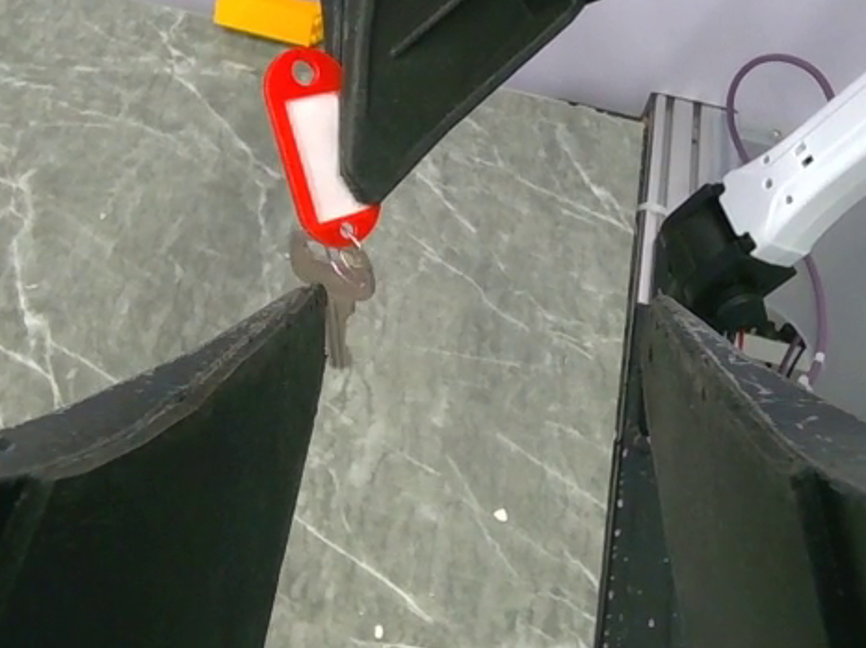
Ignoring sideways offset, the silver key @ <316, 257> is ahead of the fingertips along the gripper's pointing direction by 0.039 m.
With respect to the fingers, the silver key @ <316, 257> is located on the left.
